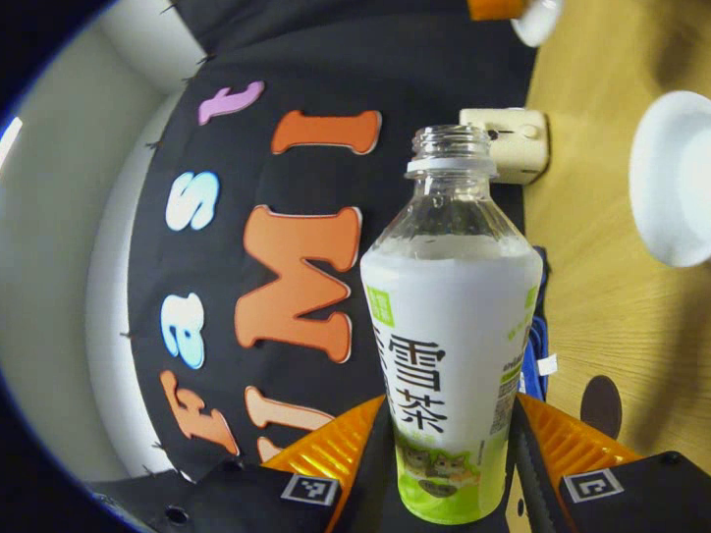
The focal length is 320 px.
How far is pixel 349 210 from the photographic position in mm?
697

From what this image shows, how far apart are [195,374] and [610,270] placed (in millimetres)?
1013

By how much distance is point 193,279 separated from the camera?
2.800ft

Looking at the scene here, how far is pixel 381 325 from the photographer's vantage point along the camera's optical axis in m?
0.096

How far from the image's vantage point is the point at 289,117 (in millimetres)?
801

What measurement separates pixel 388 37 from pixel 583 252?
0.788m

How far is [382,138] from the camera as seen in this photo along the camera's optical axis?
0.691m

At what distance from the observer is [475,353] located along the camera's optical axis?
0.081 m

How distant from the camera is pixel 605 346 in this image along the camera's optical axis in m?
0.221

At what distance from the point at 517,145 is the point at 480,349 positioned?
1.635ft

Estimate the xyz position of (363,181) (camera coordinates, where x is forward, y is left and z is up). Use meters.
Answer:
(0.704, -0.012, 0.223)

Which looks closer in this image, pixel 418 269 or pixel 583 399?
pixel 418 269

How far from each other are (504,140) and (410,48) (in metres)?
0.447

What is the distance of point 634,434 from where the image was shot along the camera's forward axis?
0.132 metres

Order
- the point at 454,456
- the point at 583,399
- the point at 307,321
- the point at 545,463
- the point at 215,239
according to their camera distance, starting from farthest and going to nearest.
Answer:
1. the point at 215,239
2. the point at 307,321
3. the point at 583,399
4. the point at 454,456
5. the point at 545,463

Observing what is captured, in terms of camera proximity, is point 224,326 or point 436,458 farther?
point 224,326

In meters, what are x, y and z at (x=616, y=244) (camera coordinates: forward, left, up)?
(0.217, -0.238, 0.024)

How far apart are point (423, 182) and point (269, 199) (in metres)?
0.747

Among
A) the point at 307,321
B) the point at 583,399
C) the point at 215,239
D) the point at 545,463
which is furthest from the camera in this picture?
the point at 215,239

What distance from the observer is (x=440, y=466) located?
3.88 inches

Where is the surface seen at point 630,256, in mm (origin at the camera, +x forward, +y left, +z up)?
(190, -230, 10)

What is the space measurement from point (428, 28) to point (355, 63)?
0.223 meters
